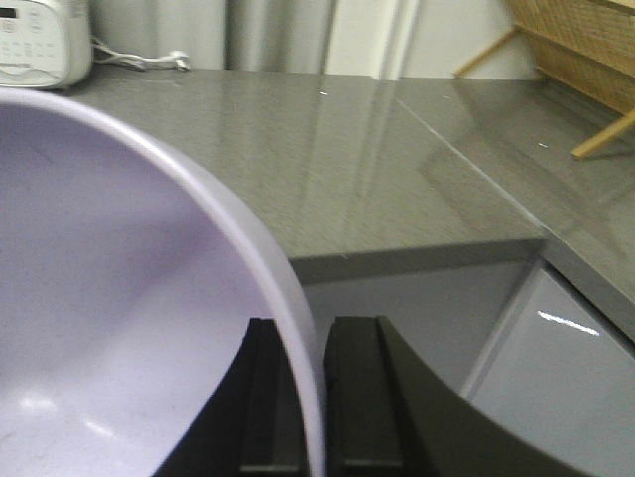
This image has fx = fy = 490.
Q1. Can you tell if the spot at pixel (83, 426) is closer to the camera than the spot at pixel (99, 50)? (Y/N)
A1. Y

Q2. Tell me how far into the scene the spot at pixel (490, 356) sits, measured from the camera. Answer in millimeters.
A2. ~830 mm

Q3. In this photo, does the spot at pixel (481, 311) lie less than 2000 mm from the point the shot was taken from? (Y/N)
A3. Y

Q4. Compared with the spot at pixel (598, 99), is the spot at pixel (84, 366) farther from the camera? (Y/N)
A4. N

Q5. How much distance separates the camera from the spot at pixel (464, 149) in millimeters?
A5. ~890 mm

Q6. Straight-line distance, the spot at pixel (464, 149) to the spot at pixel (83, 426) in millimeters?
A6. ~832 mm

